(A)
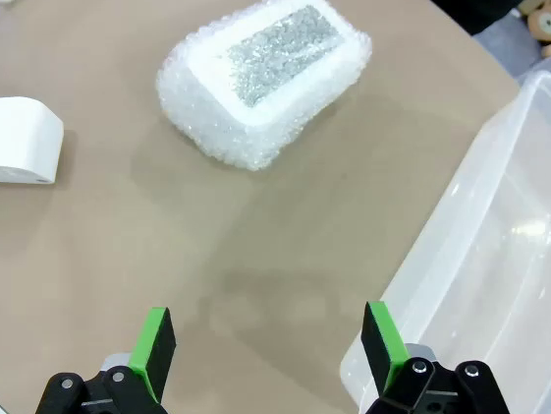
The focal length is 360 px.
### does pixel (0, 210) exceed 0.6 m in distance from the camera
nope

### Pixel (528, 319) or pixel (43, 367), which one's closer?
pixel (43, 367)

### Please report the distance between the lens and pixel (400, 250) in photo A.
roughly 0.286 m

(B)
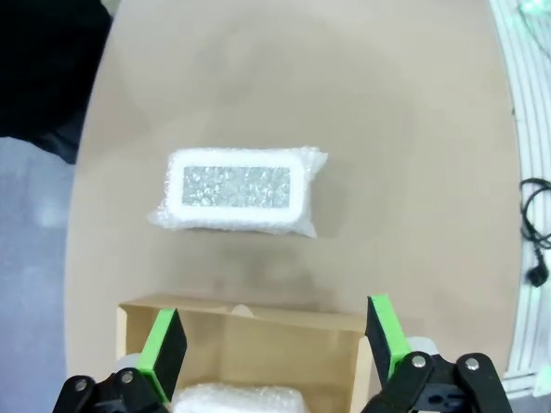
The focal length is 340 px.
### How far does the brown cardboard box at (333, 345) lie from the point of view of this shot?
roughly 0.357 m

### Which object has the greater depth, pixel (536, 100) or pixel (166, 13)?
pixel (536, 100)

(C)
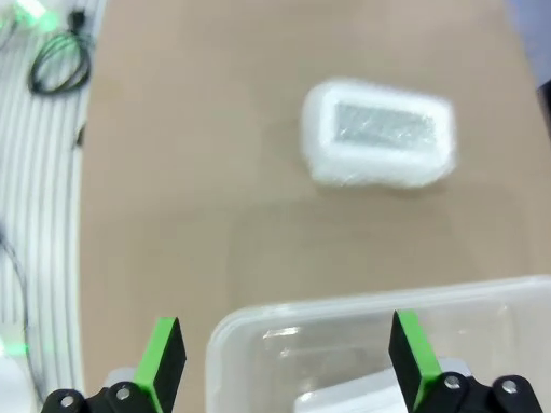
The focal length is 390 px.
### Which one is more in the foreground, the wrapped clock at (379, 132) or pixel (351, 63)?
the wrapped clock at (379, 132)

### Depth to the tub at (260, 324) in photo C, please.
roughly 0.311 m

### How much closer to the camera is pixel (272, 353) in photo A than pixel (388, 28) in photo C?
0.205 m

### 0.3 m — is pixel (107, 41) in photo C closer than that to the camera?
nope

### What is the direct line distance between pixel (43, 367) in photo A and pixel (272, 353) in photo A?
roughly 0.183 m

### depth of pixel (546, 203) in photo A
roughly 0.327 m

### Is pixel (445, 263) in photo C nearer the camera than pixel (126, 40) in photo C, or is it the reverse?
pixel (445, 263) in photo C

